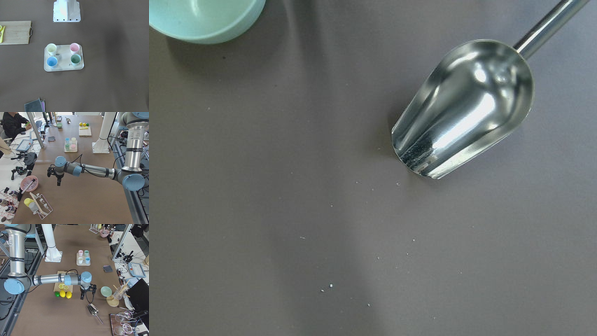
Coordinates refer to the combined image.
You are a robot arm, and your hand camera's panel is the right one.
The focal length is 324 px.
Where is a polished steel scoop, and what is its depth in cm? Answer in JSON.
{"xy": [464, 105], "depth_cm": 32.0}
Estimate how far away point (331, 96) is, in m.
0.349
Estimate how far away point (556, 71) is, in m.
0.341
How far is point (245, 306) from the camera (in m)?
0.354
